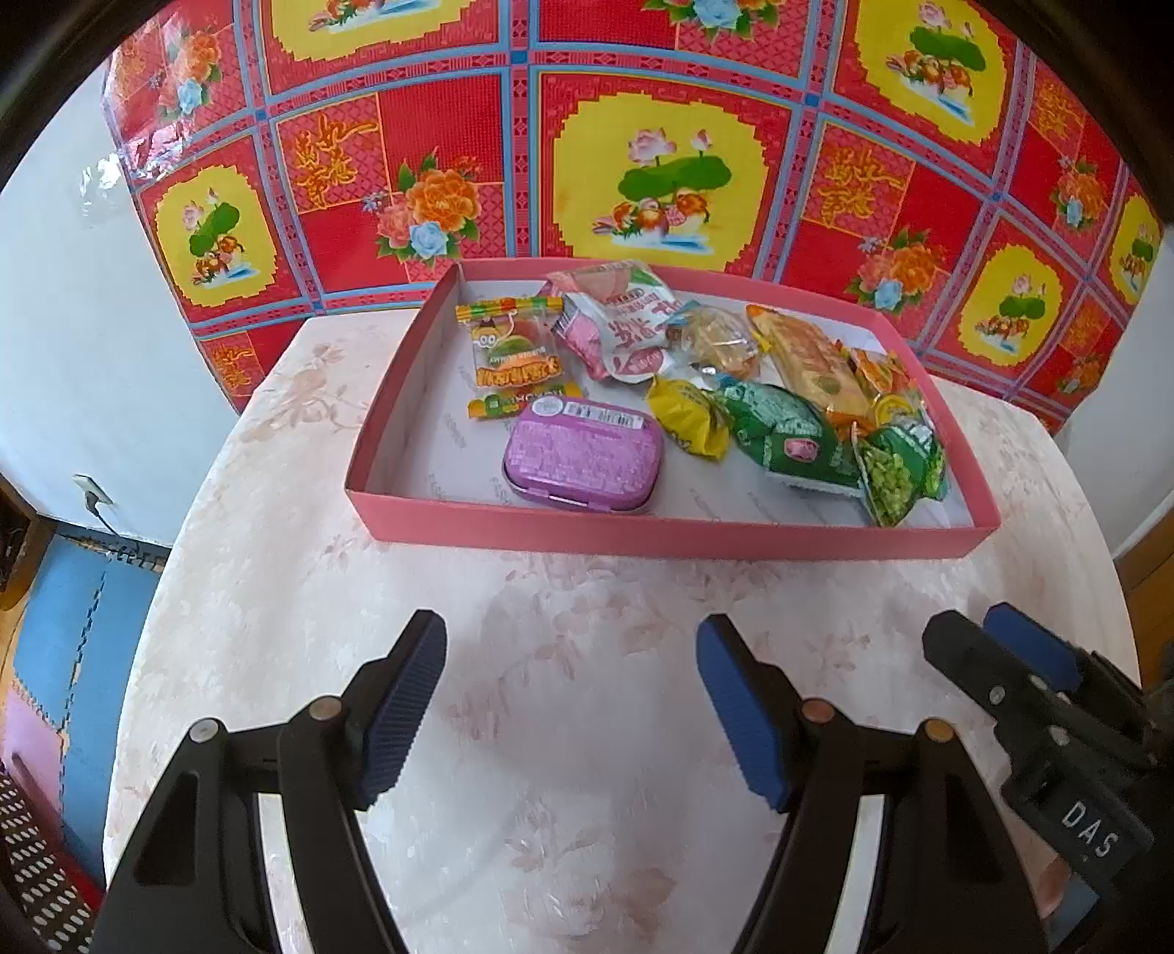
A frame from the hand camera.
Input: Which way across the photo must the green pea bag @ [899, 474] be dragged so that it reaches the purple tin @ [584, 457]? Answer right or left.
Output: left
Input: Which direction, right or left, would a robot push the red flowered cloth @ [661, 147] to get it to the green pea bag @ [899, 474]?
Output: right
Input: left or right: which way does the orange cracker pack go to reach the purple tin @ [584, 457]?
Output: left
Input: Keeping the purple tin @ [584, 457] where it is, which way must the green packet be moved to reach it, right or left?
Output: left
